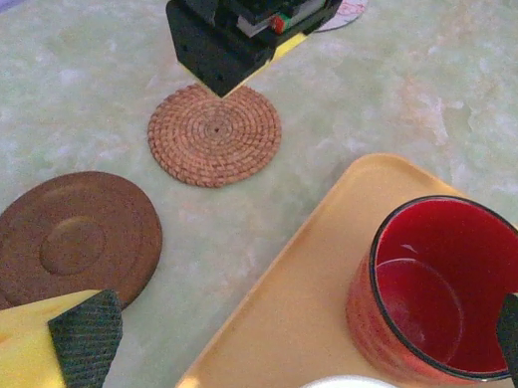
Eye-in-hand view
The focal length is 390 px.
If the gripper heads right from where it is now, is it moving away from the yellow tray at (284, 339)? Yes or no?
yes
In this photo, which way must the yellow tray at (284, 339) travel vertically to reach the brown coaster at (210, 140): up or down?
up
In the photo, does the yellow tray at (284, 339) lie right or left of the red cup?
left
Are my jaws positioned on the right of the brown coaster at (210, 140)? Yes or no?
yes
For reaching the brown coaster at (210, 140), does the red cup go up or down in the picture?
up
